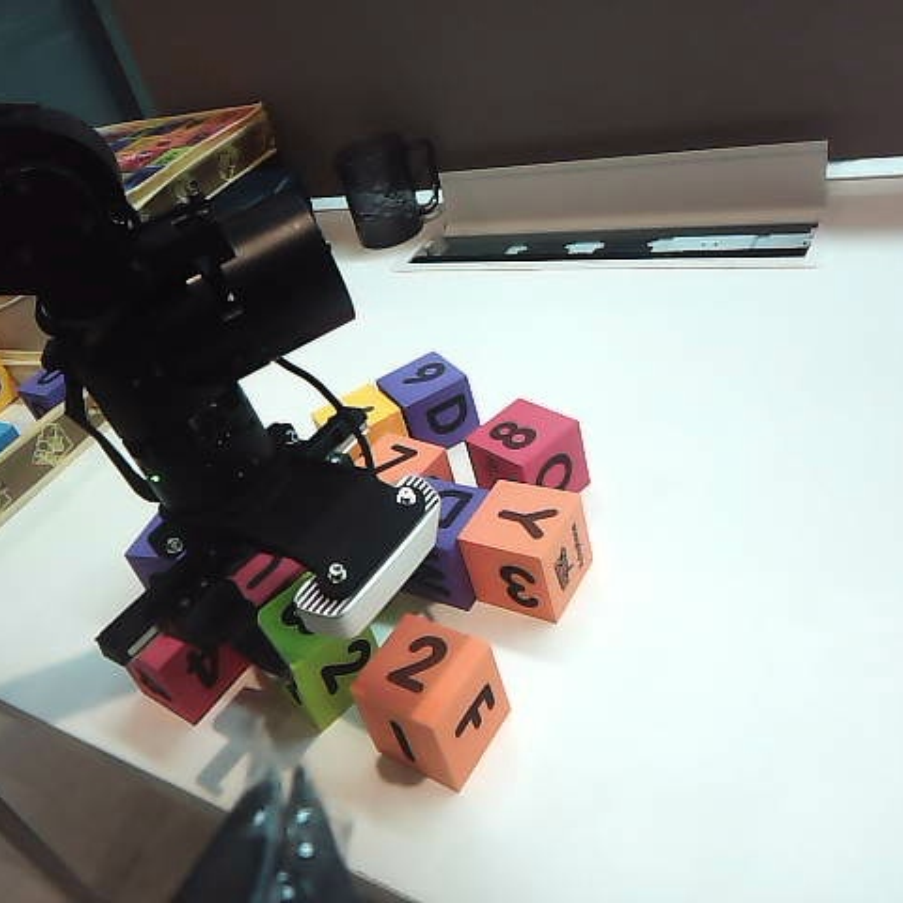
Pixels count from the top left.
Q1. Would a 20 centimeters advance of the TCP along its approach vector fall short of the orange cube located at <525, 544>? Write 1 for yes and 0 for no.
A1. 1

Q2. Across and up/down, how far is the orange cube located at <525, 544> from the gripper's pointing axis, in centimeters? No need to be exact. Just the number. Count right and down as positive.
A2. [9, 19]

